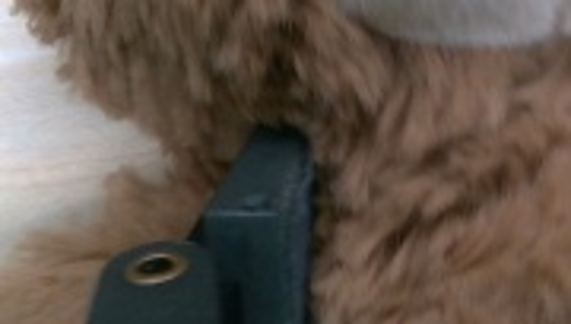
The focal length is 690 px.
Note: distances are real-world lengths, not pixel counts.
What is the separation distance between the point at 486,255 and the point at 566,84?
0.025 m

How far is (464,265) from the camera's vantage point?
82 mm

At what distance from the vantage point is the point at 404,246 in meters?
0.086

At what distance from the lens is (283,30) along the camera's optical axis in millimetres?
86

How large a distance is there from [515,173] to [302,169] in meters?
0.027

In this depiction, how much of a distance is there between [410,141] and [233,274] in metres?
0.027

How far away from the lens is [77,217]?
0.168 meters

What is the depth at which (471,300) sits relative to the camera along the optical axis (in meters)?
0.080

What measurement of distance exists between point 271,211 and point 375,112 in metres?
0.019

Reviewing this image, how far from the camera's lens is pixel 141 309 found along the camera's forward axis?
6.9 centimetres

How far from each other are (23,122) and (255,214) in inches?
4.29

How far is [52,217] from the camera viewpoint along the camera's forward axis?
168mm

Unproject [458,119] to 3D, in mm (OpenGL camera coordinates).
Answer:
(22, 5, -86)

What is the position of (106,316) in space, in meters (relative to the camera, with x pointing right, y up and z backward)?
(-0.016, -0.014, -0.068)

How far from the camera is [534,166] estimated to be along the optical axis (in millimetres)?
85

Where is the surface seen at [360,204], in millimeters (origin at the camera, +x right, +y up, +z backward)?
(10, -6, -90)

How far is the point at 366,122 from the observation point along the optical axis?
0.089 m
